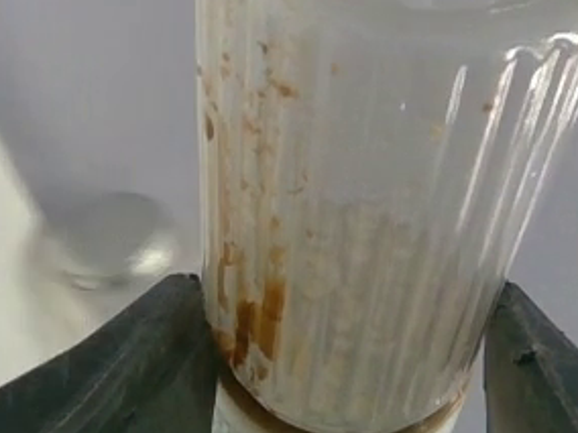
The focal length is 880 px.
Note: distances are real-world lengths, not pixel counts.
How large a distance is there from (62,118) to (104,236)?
5.6 cm

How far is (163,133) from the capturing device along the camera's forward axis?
385mm

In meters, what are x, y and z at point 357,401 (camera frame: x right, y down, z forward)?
(0.010, 0.027, 0.129)

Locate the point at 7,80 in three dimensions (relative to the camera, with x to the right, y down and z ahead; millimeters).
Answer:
(-107, -53, 350)

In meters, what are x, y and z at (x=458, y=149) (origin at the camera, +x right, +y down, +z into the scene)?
(0.020, -0.008, 0.099)

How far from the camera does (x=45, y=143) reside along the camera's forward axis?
37.6 centimetres

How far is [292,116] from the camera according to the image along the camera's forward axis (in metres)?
0.097

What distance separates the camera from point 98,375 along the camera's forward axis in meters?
0.100

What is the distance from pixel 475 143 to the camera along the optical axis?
0.099m

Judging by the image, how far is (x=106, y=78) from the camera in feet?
1.178

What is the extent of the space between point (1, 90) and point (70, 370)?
0.273 meters

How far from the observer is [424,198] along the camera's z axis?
4.06 inches

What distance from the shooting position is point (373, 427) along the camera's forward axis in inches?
5.27

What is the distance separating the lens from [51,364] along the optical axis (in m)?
0.104
